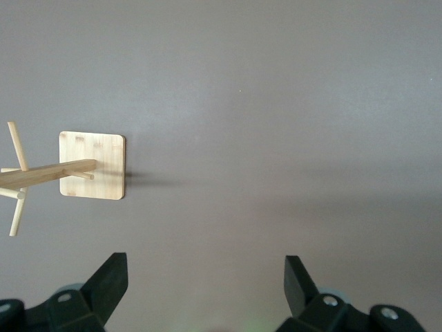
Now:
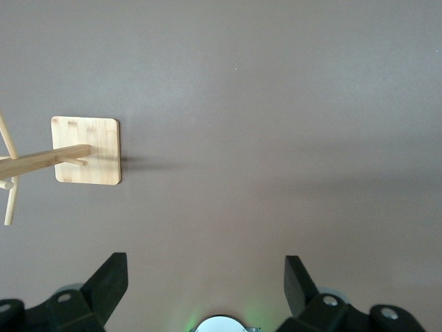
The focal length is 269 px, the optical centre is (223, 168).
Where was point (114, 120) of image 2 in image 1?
[120, 136]
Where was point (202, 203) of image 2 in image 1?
[203, 219]
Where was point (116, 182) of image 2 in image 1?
[119, 197]
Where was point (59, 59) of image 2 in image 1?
[71, 78]
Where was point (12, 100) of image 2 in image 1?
[24, 115]
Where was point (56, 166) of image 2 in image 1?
[61, 179]
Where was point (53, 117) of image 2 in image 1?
[61, 132]
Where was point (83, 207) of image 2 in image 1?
[86, 221]
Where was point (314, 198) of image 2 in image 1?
[315, 217]
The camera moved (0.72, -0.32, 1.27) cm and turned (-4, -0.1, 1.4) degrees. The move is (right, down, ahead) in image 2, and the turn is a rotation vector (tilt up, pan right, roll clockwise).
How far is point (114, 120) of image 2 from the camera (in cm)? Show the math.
Same point in image 1: (120, 136)
Lens distortion: small
With the camera's turn undone = (120, 136) rotated by (4, 0.1, -1.4) degrees = (118, 119)
Parallax in x = 118 - 114 = 4 px, too small to triangulate
Estimated depth ≈ 62.0 cm
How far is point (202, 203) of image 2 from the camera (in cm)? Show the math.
Same point in image 1: (203, 219)
Lens distortion: small
With the camera's turn undone = (203, 219) rotated by (4, 0.1, -1.4) degrees = (205, 200)
Parallax in x = 205 - 202 = 3 px, too small to triangulate
Estimated depth ≈ 66.0 cm
